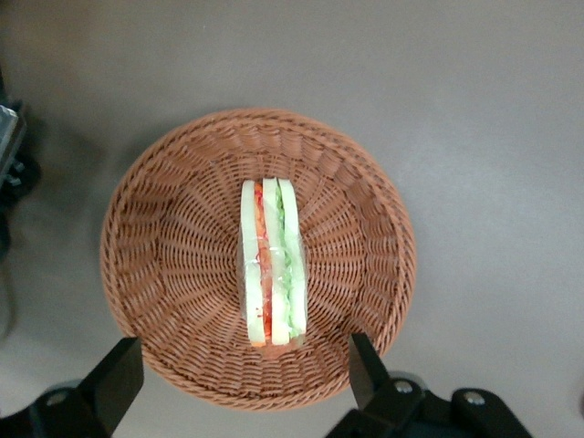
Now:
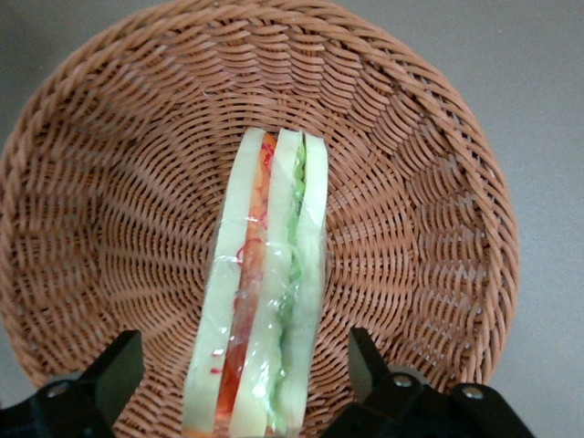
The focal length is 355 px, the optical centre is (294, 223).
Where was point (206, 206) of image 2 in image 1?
[226, 232]
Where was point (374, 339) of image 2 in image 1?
[347, 292]
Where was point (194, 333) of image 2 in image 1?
[234, 312]
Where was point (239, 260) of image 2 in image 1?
[258, 261]
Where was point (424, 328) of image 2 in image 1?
[374, 278]
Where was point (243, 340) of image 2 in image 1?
[269, 299]
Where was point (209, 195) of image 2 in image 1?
[227, 225]
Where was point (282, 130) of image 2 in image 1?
[264, 179]
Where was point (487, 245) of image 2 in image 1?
[393, 224]
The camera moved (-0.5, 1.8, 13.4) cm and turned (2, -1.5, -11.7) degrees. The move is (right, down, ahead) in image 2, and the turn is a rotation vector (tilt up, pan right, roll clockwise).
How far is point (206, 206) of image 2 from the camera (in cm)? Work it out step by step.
In image 1: (226, 232)
Lens distortion: small
With the camera's turn undone = (226, 232) rotated by (-2, 1.5, 11.7) degrees = (234, 231)
Shift in x = 234 - 206 = 28 px
Pixels from centre = 234 - 294 = -60 px
Depth = (focal length * move right - pixels from centre * move ahead) / shift = (355 * (-0.5) - (-60) * 13.4) / 28 = (-177.5 - (-804)) / 28 = 626.5 / 28 = 22.4 cm
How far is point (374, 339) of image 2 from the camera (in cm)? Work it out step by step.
In image 1: (347, 292)
Lens distortion: small
With the camera's turn undone = (347, 292) rotated by (-2, 1.5, 11.7) degrees = (340, 316)
Shift in x = 340 - 374 = -34 px
Pixels from centre = 340 - 294 = 46 px
Depth = (focal length * move right - pixels from centre * move ahead) / shift = (355 * (-0.5) - 46 * 13.4) / (-34) = (-177.5 - 616.4) / (-34) = -793.9 / (-34) = 23.3 cm
